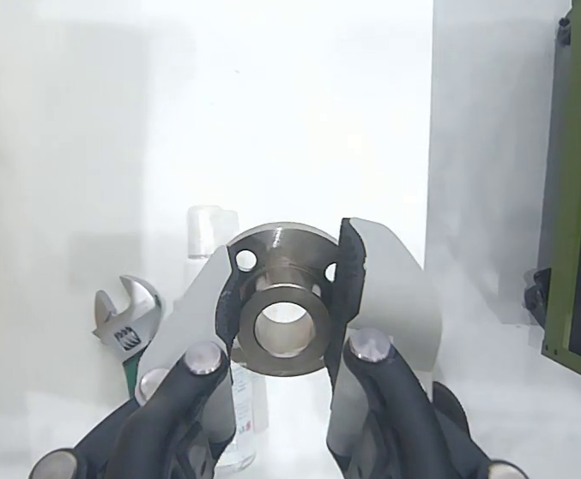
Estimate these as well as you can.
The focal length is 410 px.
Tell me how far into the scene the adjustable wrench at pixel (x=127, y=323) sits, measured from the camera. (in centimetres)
23.9

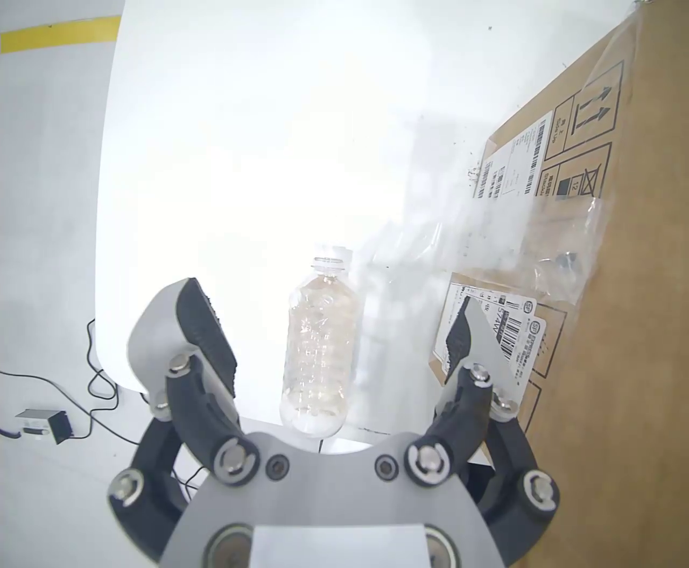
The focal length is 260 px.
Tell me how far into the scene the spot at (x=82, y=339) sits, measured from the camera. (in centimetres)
101.0

